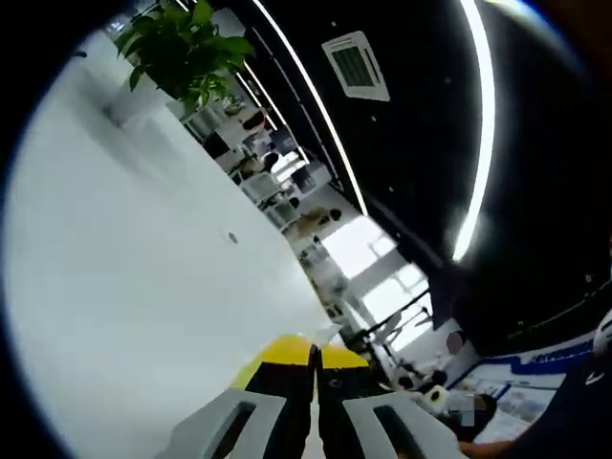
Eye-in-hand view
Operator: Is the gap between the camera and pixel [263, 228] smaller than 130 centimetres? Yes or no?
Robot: Yes
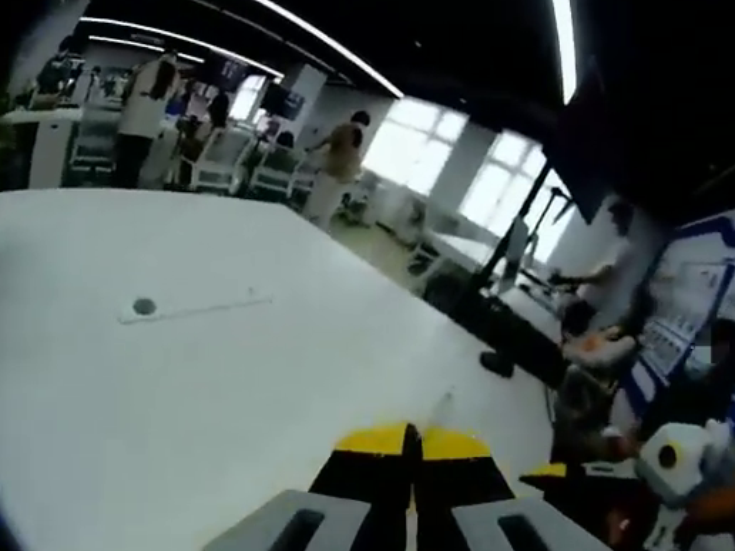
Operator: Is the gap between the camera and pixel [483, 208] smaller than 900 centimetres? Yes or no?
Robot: Yes
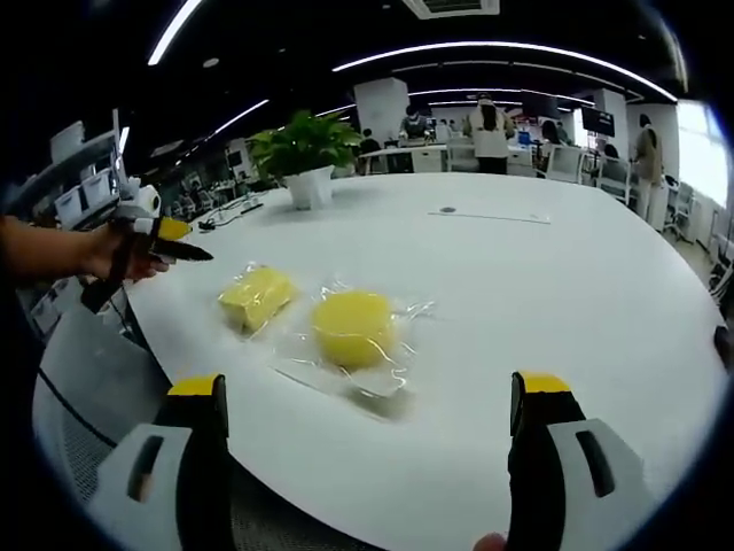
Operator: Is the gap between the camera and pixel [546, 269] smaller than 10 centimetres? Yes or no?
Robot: No
